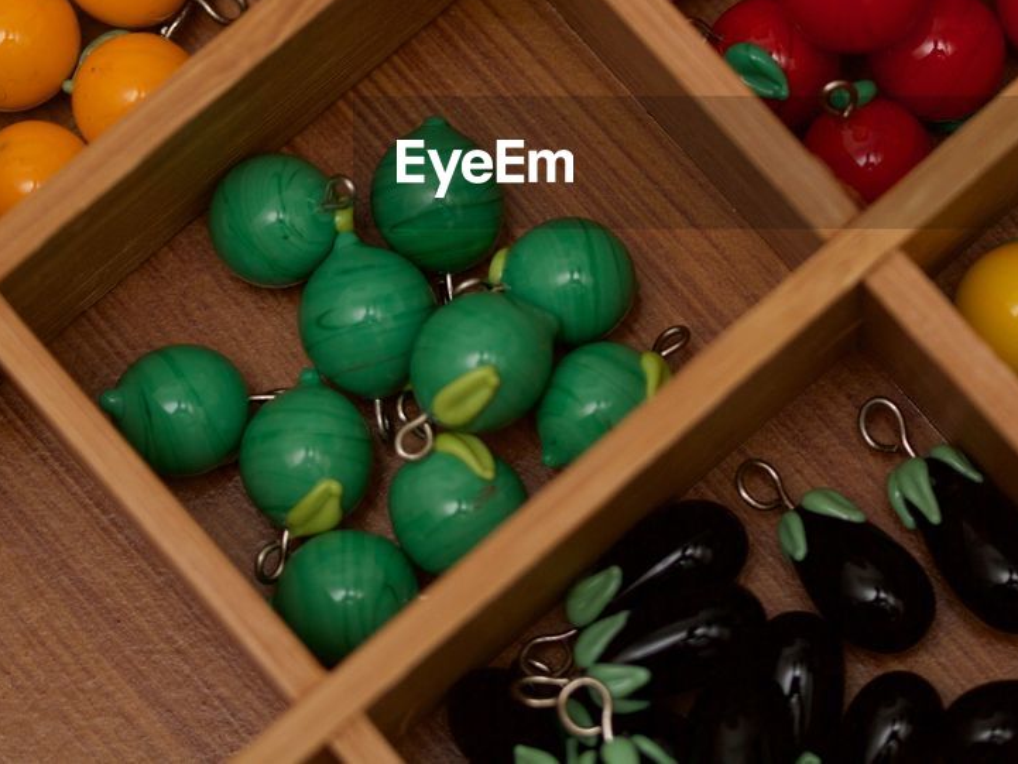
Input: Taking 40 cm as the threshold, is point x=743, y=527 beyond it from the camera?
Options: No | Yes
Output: No
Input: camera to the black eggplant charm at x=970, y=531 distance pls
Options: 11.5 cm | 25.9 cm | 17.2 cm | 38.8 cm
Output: 25.9 cm
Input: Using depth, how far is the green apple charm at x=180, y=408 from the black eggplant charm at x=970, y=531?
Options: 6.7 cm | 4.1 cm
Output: 6.7 cm
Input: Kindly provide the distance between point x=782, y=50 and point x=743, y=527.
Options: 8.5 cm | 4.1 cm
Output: 4.1 cm
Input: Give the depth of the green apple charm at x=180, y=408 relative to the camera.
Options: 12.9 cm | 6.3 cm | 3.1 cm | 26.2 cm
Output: 26.2 cm
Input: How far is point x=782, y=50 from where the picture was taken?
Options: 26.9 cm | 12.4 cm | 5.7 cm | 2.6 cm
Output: 26.9 cm
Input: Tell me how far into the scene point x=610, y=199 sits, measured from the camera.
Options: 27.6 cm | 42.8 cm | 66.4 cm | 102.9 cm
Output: 27.6 cm
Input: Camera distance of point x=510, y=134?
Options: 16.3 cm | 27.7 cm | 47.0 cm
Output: 27.7 cm
